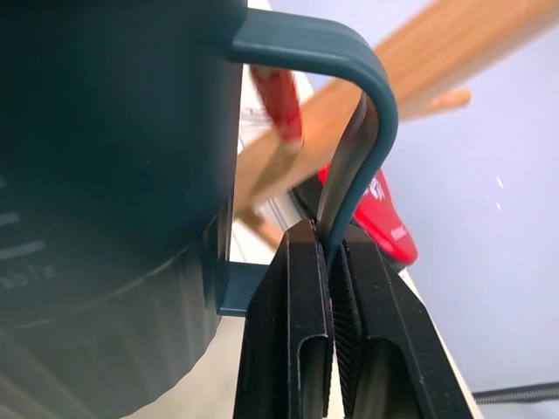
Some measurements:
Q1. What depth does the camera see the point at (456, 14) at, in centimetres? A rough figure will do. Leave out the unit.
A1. 11

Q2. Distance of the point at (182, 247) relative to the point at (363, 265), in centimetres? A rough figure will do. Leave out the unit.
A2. 4

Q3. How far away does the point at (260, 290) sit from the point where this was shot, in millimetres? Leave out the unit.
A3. 68

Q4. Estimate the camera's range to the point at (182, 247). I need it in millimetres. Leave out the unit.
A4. 73

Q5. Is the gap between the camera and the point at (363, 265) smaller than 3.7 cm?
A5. no

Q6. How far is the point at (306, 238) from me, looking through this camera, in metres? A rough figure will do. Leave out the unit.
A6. 0.08

